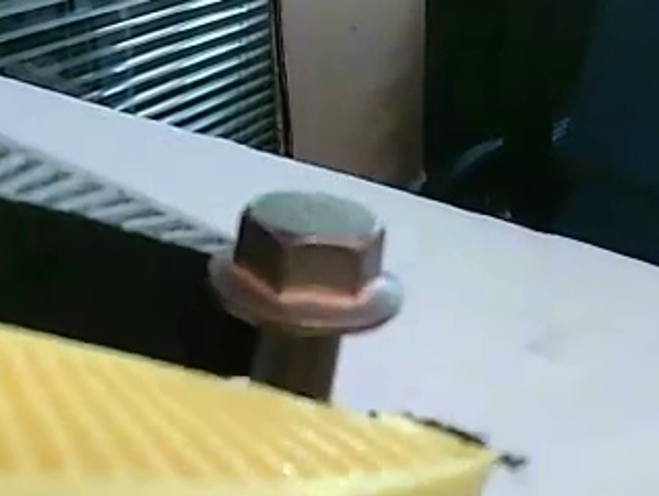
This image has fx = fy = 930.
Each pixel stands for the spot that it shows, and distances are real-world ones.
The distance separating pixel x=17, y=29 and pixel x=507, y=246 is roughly 0.61 m.
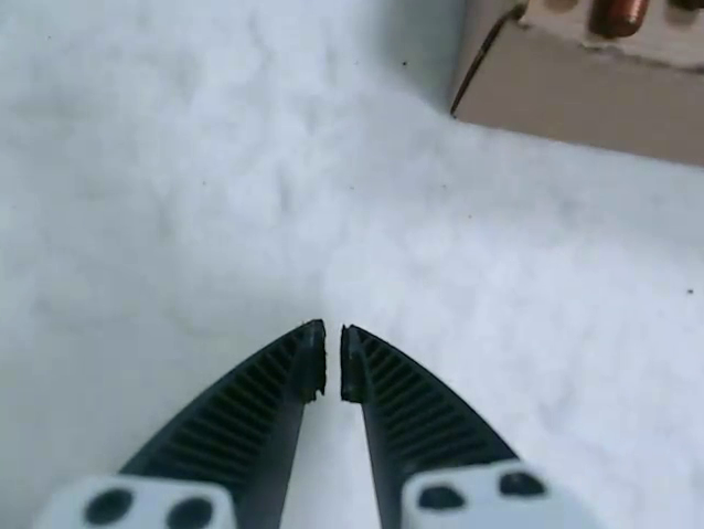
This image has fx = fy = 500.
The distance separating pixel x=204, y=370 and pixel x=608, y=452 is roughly 0.14 m.
